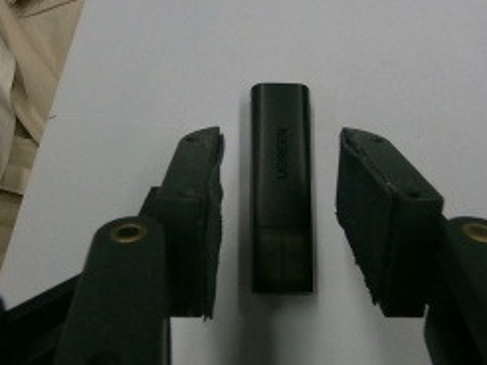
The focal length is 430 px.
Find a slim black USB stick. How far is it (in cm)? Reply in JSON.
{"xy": [282, 185], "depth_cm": 12.0}
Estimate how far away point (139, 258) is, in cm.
6.3
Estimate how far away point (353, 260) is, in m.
0.119
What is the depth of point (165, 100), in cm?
14.4
